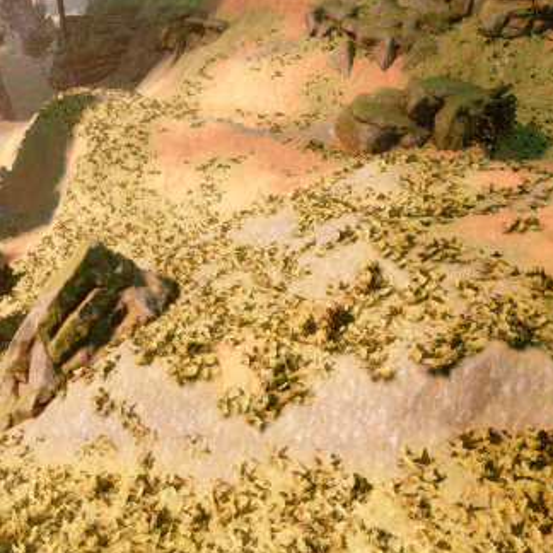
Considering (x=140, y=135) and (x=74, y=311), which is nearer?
(x=74, y=311)

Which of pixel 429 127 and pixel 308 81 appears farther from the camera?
pixel 308 81

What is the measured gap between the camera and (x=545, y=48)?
30624 mm

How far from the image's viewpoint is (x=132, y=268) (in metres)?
17.2

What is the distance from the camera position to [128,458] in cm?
1246

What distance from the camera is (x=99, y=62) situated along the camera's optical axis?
158 feet

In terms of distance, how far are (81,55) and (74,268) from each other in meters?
40.7

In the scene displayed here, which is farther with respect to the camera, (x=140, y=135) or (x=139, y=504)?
(x=140, y=135)

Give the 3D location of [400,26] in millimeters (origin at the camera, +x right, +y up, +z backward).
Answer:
(6930, 14684, -34048)

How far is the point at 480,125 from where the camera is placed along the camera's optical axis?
90.3 feet

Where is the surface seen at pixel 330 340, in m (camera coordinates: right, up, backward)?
(1.13, -1.49, -12.93)

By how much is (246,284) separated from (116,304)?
3.91m

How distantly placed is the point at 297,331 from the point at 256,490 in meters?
3.82

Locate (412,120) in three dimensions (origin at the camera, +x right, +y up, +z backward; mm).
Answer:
(6913, 8294, -30847)

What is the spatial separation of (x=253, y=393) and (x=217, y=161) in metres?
17.8

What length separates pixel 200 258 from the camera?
70.7 feet

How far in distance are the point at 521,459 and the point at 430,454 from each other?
4.73 feet

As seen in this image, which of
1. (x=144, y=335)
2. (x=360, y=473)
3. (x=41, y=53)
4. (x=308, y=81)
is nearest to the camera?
(x=360, y=473)

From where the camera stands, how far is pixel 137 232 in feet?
86.2

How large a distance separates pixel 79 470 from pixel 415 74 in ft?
95.6

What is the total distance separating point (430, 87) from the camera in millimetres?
30345

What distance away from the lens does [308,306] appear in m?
14.2

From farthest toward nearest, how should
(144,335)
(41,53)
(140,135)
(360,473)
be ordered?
1. (41,53)
2. (140,135)
3. (144,335)
4. (360,473)
